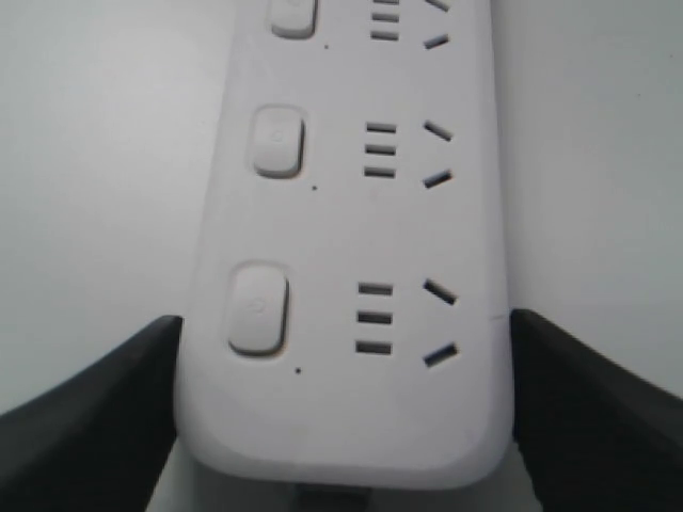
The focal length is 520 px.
the point at column 408, row 405 depth value (millimetres) ... 105
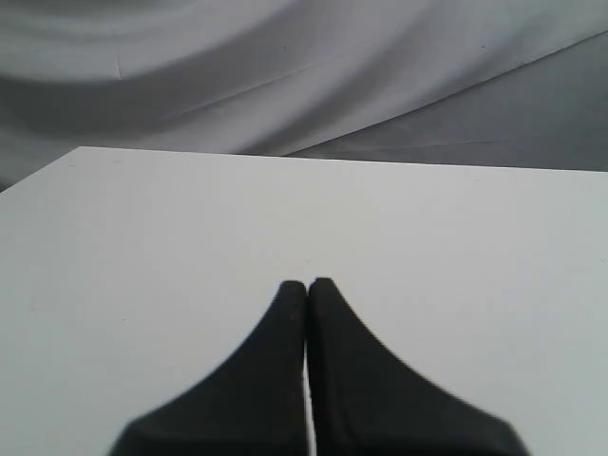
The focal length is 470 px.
the point at column 405, row 58 depth value (millimetres) ... 709
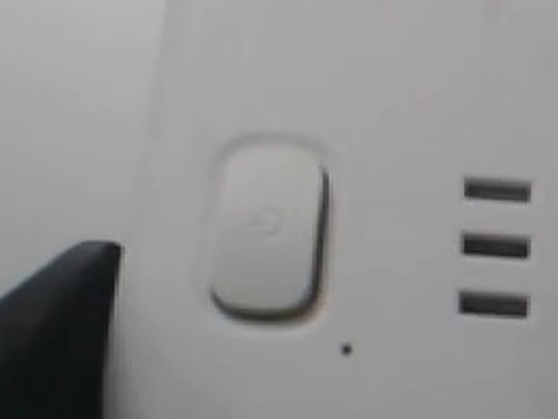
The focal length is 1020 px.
the point at column 556, row 224 depth value (millimetres) ... 111
